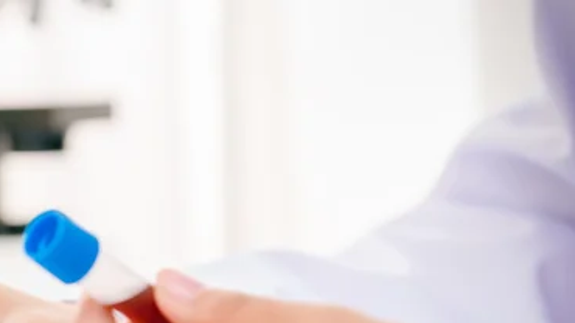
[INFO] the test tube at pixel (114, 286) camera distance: 54.5 cm.
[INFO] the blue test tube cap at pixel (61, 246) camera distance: 52.8 cm.
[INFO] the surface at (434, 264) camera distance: 78.8 cm.
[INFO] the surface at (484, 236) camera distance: 79.2 cm.
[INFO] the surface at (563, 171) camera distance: 79.0 cm.
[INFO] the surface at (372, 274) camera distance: 78.2 cm.
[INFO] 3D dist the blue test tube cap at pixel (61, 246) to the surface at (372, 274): 28.7 cm.
